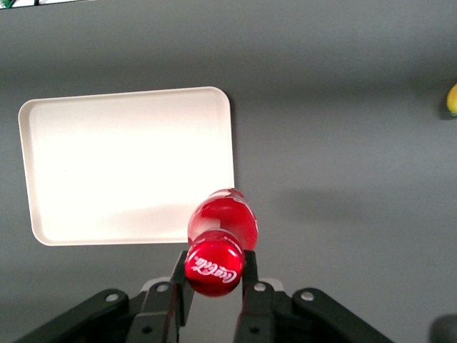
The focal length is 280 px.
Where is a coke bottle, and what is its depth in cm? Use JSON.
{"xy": [221, 220], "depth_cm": 17.2}
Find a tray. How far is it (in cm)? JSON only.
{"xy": [129, 164], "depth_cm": 48.8}
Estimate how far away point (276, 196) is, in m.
0.48
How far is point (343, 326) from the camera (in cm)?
8.5
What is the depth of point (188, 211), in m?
0.49
